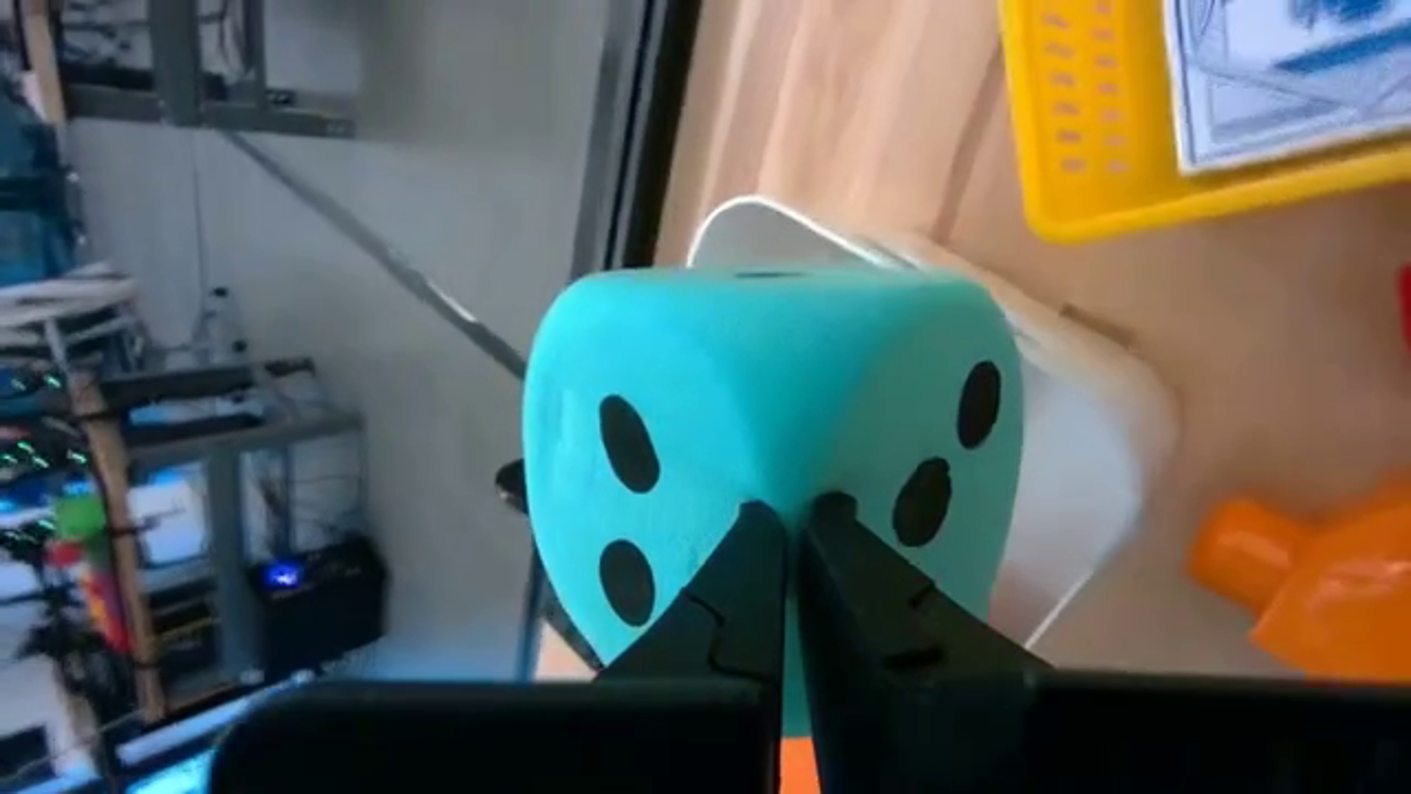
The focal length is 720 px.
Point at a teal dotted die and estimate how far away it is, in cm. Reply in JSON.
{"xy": [777, 387], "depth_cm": 10.0}
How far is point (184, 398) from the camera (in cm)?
283.7
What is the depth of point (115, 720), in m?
2.859
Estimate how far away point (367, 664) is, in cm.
341.6
